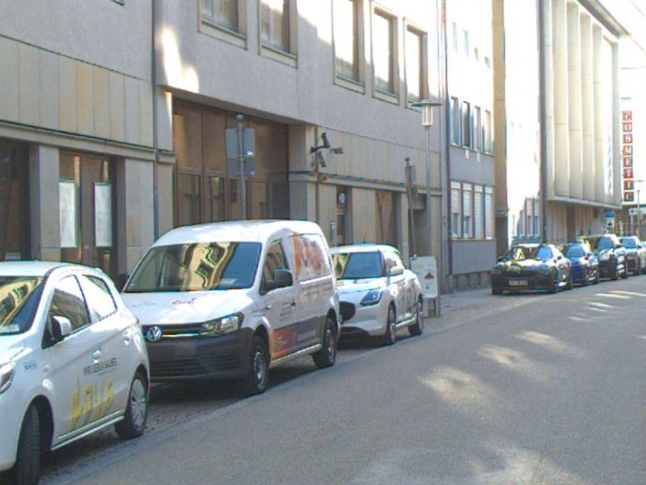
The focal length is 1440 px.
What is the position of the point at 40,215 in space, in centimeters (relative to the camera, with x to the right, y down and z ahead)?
(-357, -32, 1860)

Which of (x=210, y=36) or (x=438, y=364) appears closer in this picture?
(x=438, y=364)

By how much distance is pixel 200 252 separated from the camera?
59.9 ft

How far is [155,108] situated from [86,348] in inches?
475

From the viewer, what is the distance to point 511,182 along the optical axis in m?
51.3

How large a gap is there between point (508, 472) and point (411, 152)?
29020 mm

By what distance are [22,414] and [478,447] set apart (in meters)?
3.33

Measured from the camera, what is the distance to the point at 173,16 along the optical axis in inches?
914

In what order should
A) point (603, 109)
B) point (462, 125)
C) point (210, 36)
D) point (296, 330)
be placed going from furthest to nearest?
point (603, 109) → point (462, 125) → point (210, 36) → point (296, 330)

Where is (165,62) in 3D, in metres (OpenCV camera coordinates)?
(-2.47, -2.69, 22.94)

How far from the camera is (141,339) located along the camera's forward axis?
12.5m

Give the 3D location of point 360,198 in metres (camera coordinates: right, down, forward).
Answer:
(0.87, -0.98, 33.77)

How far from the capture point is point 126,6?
21.6 meters

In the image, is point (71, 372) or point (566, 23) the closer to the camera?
point (71, 372)

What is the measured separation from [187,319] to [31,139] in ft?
14.6

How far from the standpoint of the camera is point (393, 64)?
37.3 meters

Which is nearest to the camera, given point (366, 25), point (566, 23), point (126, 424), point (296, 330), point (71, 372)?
point (71, 372)

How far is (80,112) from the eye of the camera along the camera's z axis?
64.8ft

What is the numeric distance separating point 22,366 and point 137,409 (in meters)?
2.50

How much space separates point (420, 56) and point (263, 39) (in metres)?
13.5

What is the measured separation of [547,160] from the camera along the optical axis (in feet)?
189

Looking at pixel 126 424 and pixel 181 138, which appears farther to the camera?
pixel 181 138

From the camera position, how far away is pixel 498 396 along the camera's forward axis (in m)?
13.9
